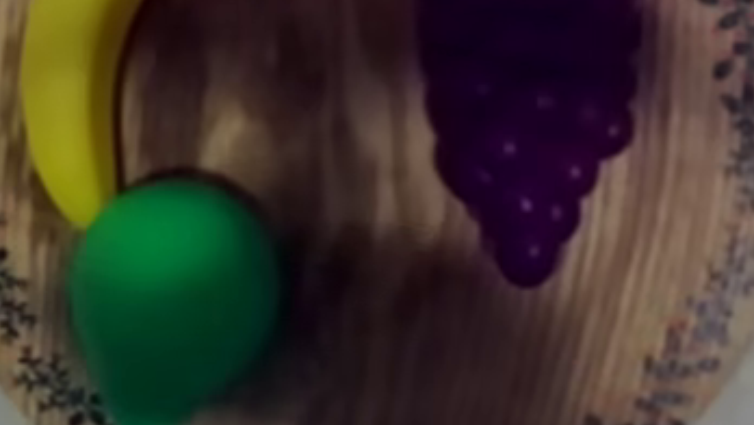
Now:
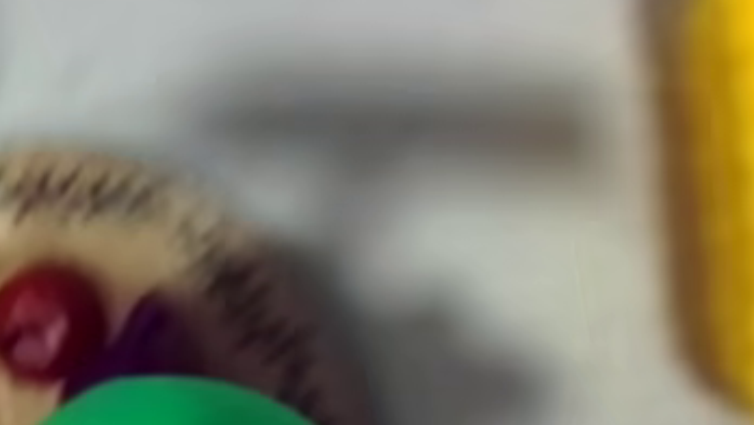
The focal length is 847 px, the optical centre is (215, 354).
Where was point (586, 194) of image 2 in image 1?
out of view
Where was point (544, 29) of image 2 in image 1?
out of view
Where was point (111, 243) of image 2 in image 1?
out of view
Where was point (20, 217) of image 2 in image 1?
out of view
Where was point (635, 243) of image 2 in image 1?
out of view
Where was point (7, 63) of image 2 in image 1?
out of view
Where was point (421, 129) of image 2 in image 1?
out of view
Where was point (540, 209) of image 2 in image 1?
out of view
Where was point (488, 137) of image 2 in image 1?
out of view
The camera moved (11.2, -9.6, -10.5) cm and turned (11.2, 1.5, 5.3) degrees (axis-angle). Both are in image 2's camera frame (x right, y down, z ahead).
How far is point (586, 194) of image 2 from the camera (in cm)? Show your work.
In image 1: out of view, so can't triangulate
Depth ~ 31.2 cm
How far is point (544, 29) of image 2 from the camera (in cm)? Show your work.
In image 1: out of view, so can't triangulate
Depth ~ 30.9 cm
